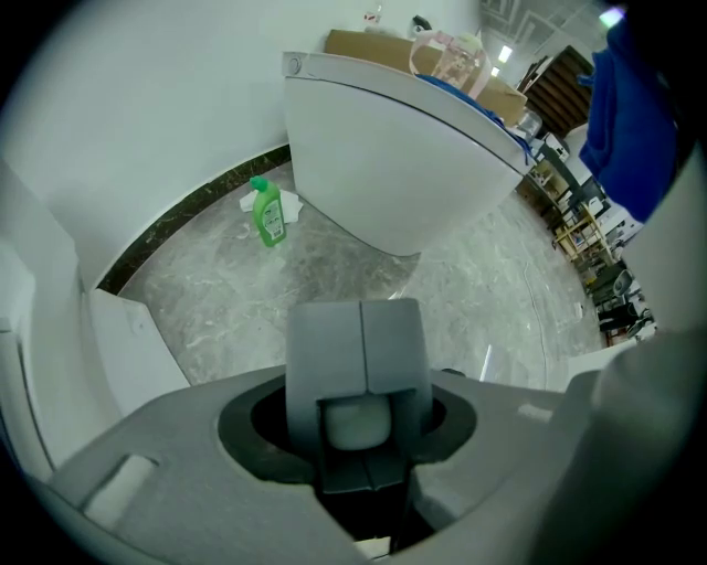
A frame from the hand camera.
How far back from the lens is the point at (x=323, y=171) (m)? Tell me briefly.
Looks like 0.460 m.
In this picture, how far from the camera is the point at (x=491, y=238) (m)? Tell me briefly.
It's about 0.815 m away.
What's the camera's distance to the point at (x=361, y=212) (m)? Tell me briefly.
Approximately 0.492 m.
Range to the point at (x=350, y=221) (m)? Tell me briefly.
Roughly 0.552 m from the viewpoint.
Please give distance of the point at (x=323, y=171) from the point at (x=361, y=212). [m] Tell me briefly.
Roughly 0.177 m.
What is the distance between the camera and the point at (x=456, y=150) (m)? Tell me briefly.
0.230 m from the camera.
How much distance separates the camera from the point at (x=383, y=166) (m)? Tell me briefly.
It's 0.336 m away.
